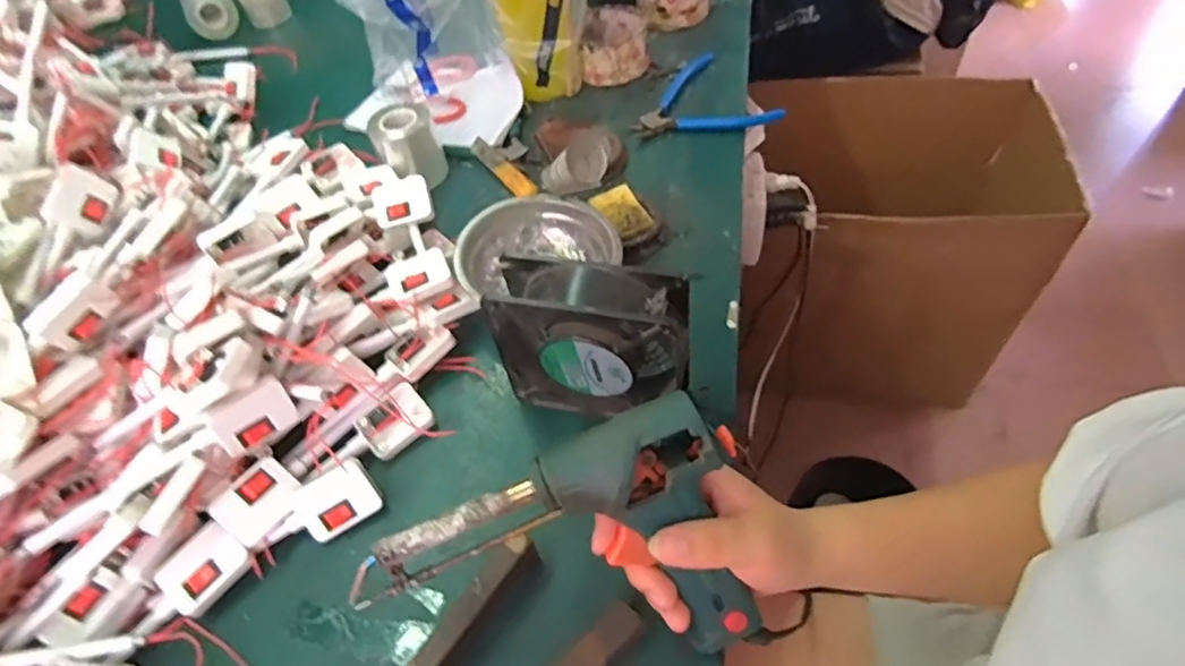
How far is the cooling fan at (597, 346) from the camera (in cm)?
42.2
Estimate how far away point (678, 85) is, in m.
0.651
